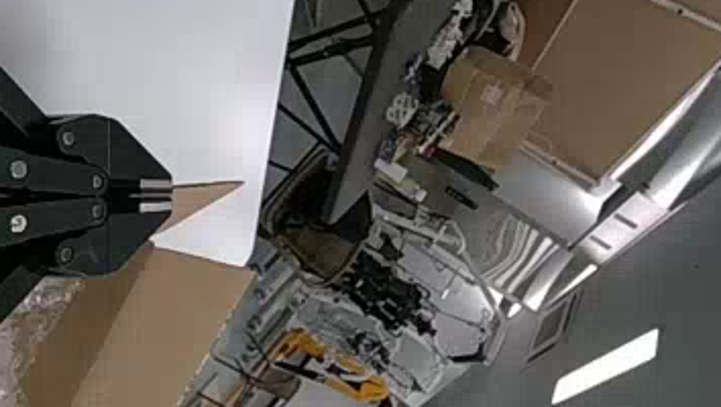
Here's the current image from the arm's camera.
Prompt: depth of the surface at x=318, y=249
Measure in m.
Response: 2.17

Prompt: Which is the more distant of the surface at x=445, y=178 and the surface at x=422, y=17?
Response: surface at x=445, y=178

Prompt: How far back from the lens is the surface at x=290, y=106, in m?
Response: 2.42

Prompt: which of the surface at x=697, y=76 and the surface at x=290, y=253 does the camera see from farther away
Response: surface at x=697, y=76

